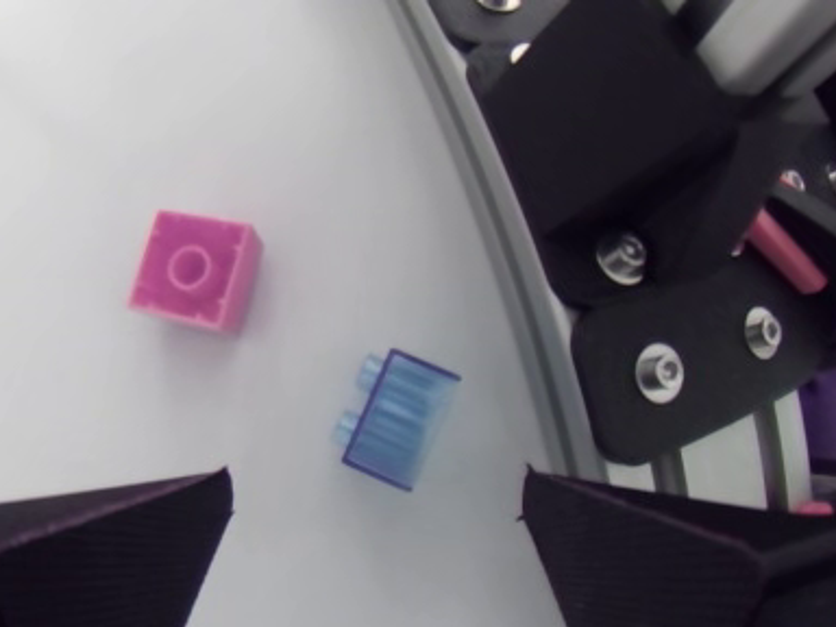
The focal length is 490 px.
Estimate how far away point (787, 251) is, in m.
0.102
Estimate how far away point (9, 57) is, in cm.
17.1
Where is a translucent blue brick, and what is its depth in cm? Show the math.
Position in the image: (397, 414)
Edges: (367, 472), (417, 359)
Apparent size = sqrt((417 - 367)**2 + (472 - 359)**2) = 124 px
Physical size ~ 3.1 cm
Depth = focal length * physical size / apparent size = 490 * 3.1 / 124 = 12.2 cm
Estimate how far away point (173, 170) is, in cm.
16.1
